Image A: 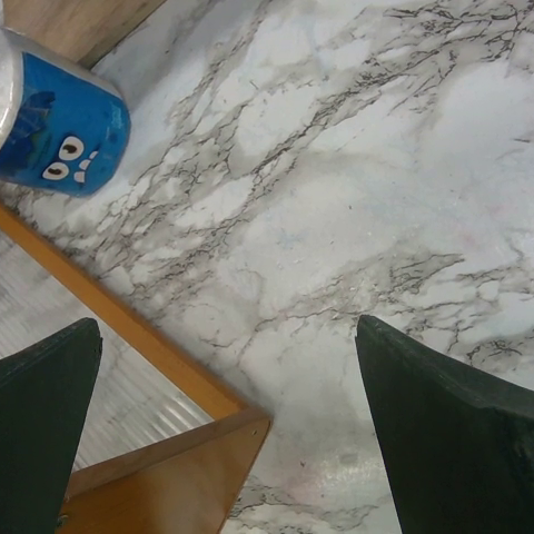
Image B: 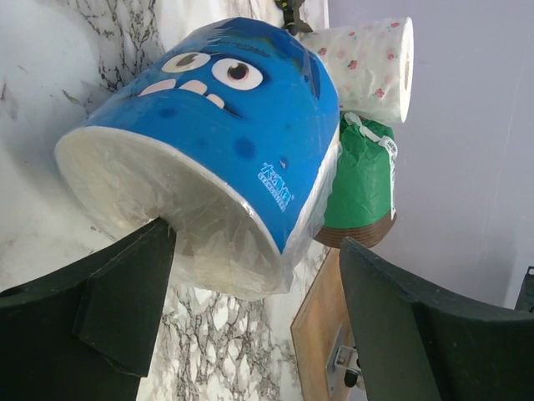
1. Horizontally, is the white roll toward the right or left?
Right
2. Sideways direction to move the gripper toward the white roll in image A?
Left
